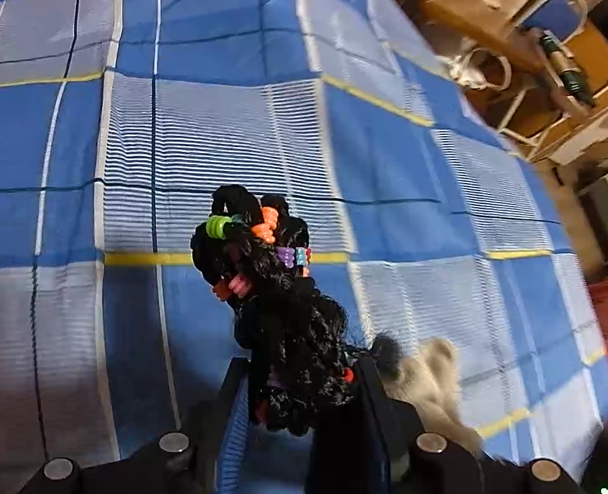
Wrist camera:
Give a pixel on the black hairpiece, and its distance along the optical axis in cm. <291, 329>, 10.7 centimeters
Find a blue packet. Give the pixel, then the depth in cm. not in the image
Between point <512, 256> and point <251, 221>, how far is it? 36.2 centimeters
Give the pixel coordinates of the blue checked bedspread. <25, 152>
